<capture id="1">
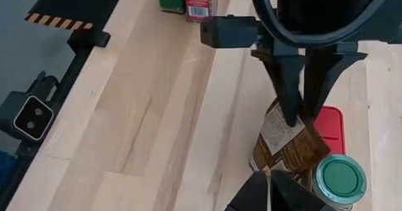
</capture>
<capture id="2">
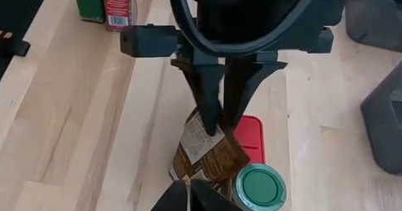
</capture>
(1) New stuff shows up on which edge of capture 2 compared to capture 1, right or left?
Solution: right
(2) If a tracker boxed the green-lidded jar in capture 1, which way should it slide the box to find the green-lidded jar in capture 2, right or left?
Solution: left
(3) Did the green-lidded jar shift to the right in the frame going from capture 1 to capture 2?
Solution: no
